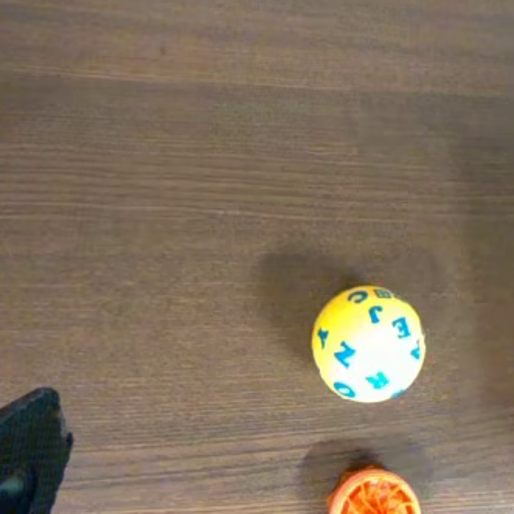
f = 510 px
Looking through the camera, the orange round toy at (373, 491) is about 0.289 m away.
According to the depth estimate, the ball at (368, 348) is 0.270 m from the camera.
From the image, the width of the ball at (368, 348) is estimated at 0.062 m.
